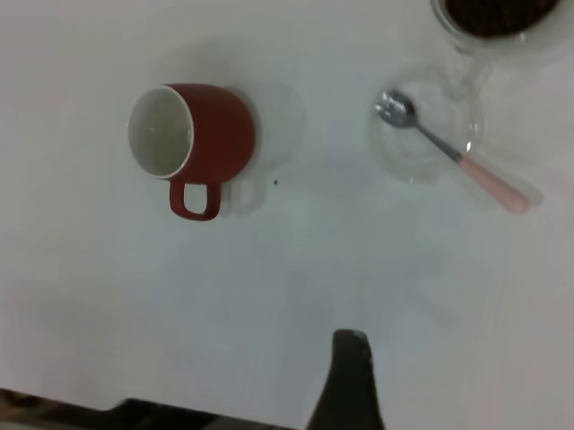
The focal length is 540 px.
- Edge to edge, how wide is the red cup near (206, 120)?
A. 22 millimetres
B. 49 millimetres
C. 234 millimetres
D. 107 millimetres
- D
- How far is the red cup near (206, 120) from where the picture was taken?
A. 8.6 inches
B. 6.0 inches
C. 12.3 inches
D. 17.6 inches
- D
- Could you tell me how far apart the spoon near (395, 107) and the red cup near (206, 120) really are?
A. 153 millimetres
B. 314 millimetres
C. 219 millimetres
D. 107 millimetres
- A
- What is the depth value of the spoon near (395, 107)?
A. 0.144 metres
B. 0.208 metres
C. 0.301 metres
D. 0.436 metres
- D
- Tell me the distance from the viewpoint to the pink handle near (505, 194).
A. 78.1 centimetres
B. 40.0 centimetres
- B
